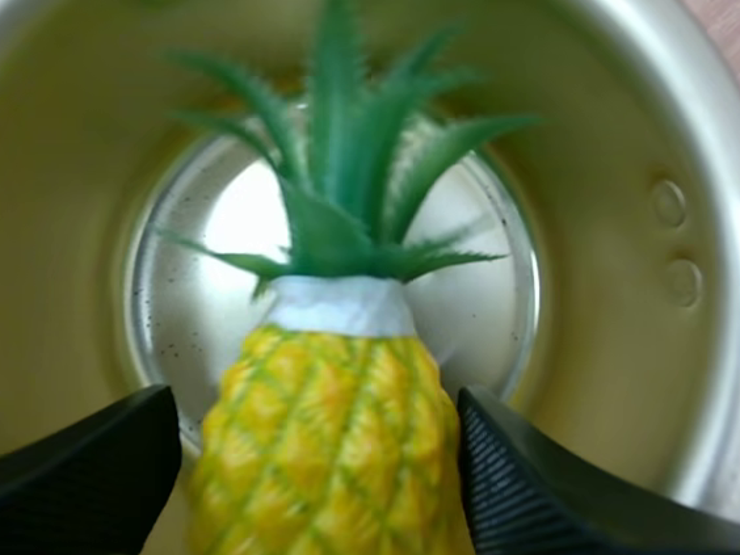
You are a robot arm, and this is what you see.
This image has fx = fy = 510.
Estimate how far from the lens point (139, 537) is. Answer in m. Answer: 0.101 m
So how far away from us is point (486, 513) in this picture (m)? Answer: 0.092 m
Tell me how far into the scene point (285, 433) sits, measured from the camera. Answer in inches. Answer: 3.5 in
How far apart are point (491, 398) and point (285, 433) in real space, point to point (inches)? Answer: 1.8 in
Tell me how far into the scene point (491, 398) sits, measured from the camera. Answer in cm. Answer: 10.8 cm
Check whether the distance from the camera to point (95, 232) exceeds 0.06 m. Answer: Yes
